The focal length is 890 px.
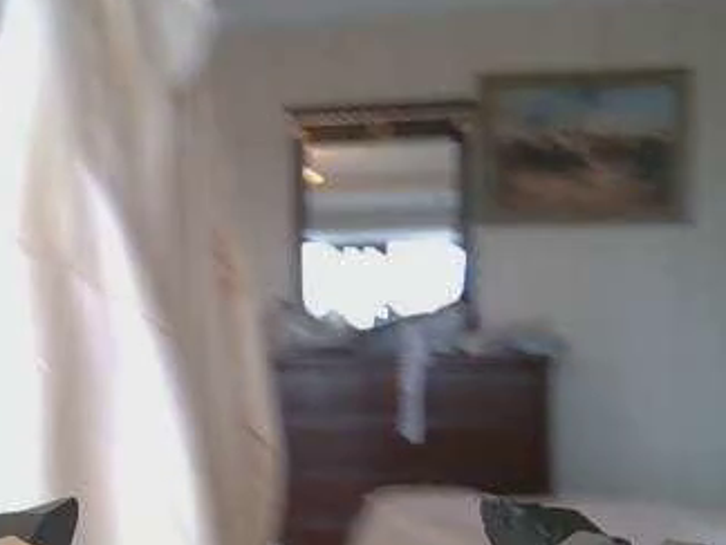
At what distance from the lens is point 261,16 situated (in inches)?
149.80

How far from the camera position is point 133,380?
44.8 cm

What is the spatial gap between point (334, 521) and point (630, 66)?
2142 mm

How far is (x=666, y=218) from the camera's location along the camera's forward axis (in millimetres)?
3675

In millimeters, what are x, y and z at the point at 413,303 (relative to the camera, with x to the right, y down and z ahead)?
(196, 129, 3650)

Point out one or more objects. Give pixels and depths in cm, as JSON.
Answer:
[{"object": "garment", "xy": [77, 259], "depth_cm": 44.1}]

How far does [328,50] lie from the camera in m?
3.784

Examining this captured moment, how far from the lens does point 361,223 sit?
3697 mm

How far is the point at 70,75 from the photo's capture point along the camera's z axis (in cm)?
45.4

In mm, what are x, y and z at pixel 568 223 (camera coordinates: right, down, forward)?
(804, -194, 3686)

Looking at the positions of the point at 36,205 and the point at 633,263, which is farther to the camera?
the point at 633,263

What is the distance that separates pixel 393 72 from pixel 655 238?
1240 mm

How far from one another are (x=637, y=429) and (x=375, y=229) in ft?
4.244

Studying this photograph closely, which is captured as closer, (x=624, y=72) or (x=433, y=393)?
(x=433, y=393)

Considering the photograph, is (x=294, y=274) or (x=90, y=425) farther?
(x=294, y=274)

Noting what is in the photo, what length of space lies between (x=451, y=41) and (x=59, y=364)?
3.530m

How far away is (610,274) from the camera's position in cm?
367.2

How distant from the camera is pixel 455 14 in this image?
3775 millimetres
